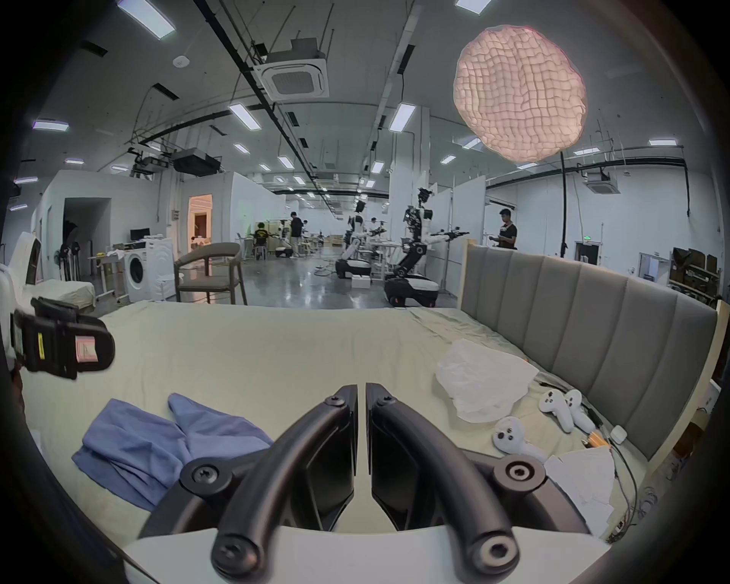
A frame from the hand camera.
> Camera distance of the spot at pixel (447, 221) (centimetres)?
The spot at pixel (447, 221) lies at roughly 336 cm from the camera.
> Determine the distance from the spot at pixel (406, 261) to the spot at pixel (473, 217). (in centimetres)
Measured in 3D, the distance from the spot at pixel (406, 261) to the spot at pixel (473, 217) is 112 cm.
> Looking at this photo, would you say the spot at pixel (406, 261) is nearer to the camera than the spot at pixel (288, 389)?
No
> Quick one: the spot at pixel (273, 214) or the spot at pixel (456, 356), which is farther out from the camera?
As for the spot at pixel (456, 356) and the spot at pixel (273, 214), the farther away is the spot at pixel (273, 214).
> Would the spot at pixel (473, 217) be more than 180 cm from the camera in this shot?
Yes
